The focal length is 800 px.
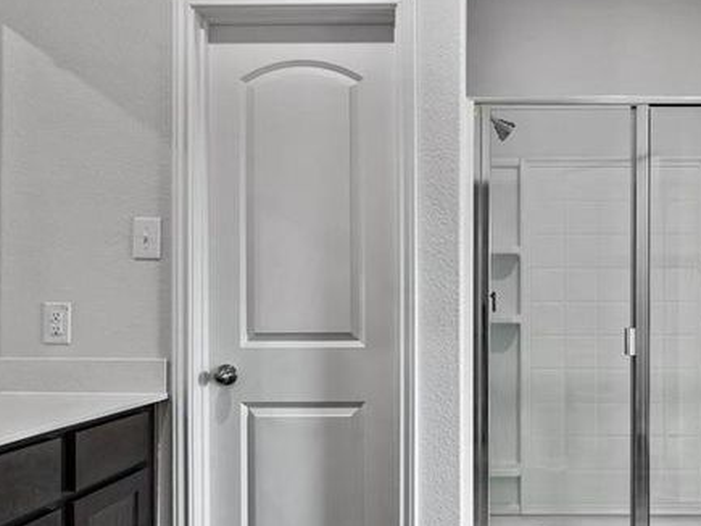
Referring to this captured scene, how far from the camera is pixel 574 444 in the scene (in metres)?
2.82

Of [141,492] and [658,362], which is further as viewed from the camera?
[658,362]

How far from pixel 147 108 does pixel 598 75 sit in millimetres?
2397

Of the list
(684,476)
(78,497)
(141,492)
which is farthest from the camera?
(684,476)

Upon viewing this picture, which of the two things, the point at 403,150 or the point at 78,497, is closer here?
the point at 78,497

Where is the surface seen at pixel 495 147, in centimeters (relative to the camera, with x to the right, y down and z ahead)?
(53, -42, 292)

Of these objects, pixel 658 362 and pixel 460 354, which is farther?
pixel 658 362

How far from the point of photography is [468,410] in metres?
2.85

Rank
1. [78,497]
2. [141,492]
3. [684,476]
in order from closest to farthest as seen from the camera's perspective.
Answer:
[78,497] < [141,492] < [684,476]

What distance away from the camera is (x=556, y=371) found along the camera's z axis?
2.85m

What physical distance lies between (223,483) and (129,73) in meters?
1.27

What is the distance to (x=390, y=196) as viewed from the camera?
2.52 metres

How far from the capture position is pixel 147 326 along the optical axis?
2491 millimetres

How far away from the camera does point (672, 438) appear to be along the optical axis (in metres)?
2.78

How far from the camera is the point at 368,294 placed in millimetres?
2511

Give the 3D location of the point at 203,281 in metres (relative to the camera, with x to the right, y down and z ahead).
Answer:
(-0.44, 0.06, 2.56)

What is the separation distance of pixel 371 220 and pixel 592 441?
1173 millimetres

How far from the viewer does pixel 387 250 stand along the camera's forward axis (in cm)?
251

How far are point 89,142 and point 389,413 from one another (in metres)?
1.21

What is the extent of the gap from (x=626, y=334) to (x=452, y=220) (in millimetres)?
914

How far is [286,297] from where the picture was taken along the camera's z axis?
2555mm

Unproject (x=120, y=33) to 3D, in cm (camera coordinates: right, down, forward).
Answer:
(-67, -67, 256)

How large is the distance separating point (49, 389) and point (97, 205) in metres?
0.57
